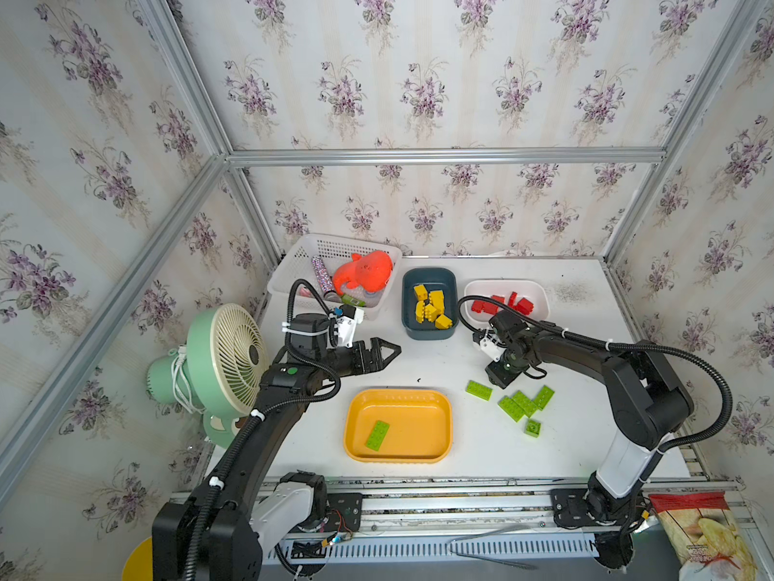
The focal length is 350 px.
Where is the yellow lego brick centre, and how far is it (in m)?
(436, 298), 1.093 m
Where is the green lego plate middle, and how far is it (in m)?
(528, 405), 0.886 m
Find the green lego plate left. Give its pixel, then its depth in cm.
(376, 438), 83.3 cm
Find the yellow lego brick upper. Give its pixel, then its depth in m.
(442, 322), 1.034 m
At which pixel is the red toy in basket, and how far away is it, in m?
(371, 272), 1.071 m
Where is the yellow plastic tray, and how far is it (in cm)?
(421, 429), 85.3 cm
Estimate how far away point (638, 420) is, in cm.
48.5
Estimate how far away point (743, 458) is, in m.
0.776
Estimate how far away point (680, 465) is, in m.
0.822
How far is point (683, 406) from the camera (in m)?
0.499
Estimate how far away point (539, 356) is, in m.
0.679
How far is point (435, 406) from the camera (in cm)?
88.1
